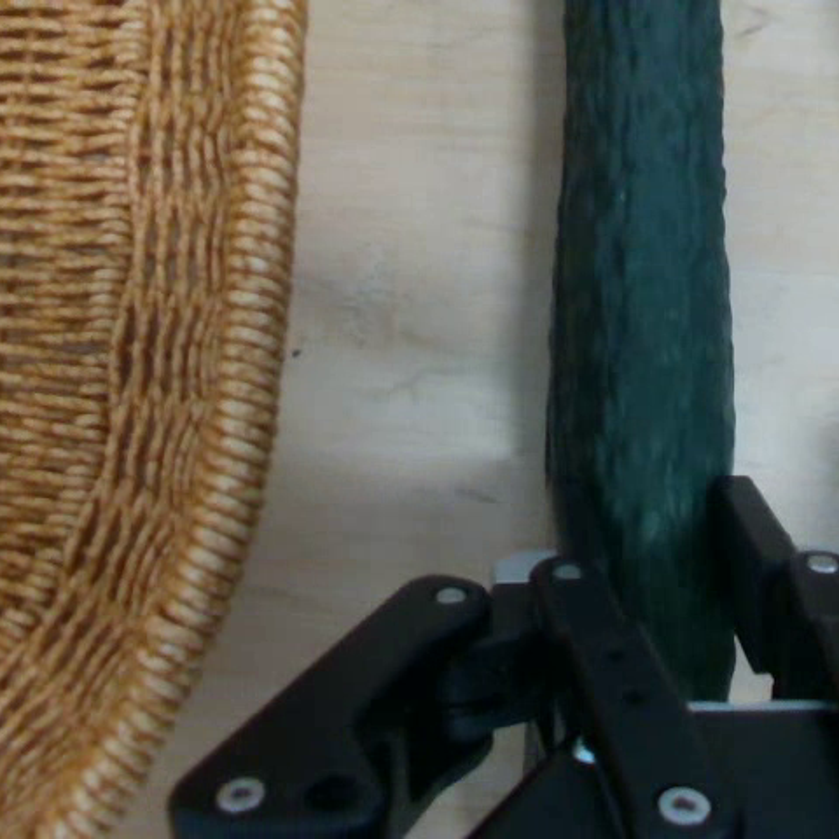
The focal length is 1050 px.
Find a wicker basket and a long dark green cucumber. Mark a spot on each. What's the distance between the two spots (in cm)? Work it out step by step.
Wicker basket: at (81, 348), depth ≈ 22.0 cm
Long dark green cucumber: at (640, 263), depth ≈ 19.3 cm
Gap in the image plane ≈ 11.3 cm
Depth gap = 22.0 − 19.3 = 2.7 cm
Distance = √(gap in the image plane² + depth gap²) = √(11.3² + 2.7²) = 11.6 cm
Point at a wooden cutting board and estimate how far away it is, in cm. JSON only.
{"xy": [413, 348], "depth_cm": 22.0}
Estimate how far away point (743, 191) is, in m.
0.23
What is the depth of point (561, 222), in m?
0.21
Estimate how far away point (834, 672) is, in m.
0.12
